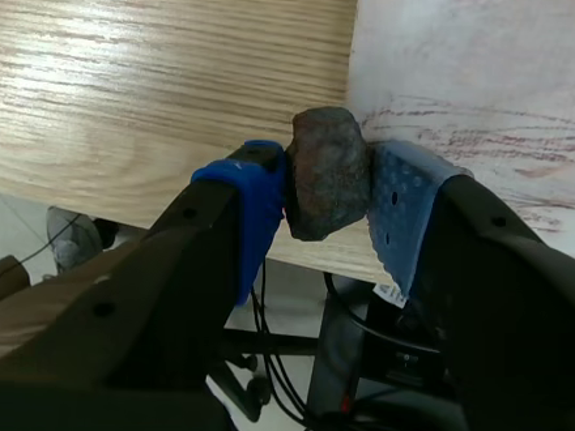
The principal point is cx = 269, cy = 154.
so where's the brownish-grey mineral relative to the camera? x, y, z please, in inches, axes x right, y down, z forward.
[0.6, 0.2, 5.4]
